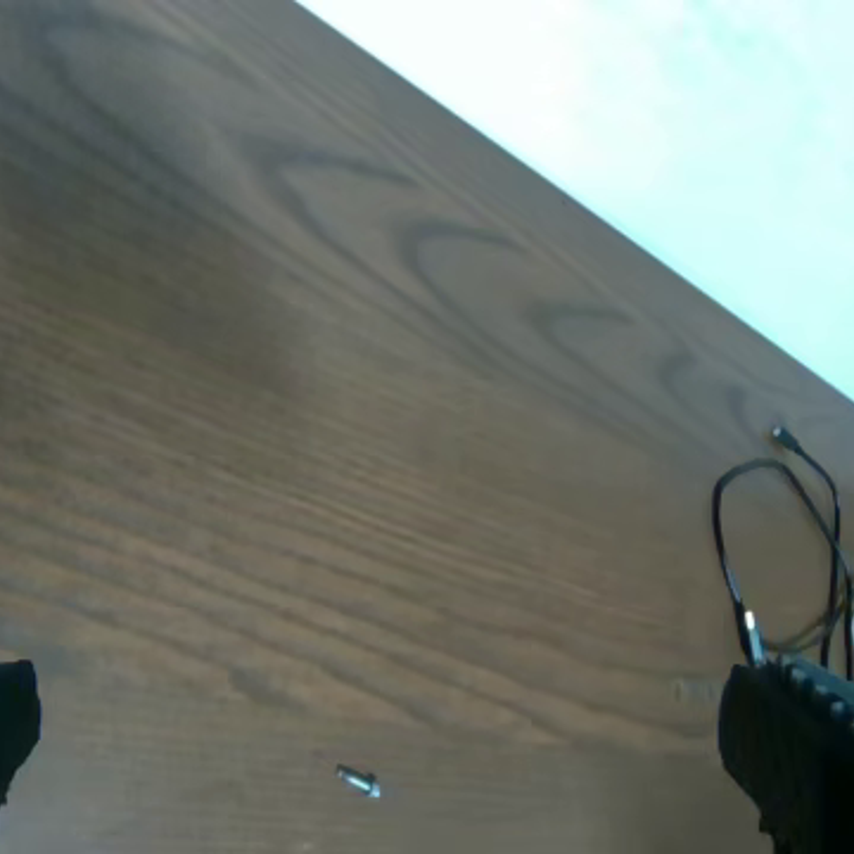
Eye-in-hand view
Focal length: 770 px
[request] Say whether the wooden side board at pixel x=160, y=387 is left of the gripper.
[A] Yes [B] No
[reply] A
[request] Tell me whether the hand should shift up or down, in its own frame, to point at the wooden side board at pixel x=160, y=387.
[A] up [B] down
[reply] B
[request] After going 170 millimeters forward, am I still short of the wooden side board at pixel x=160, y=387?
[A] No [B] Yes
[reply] B
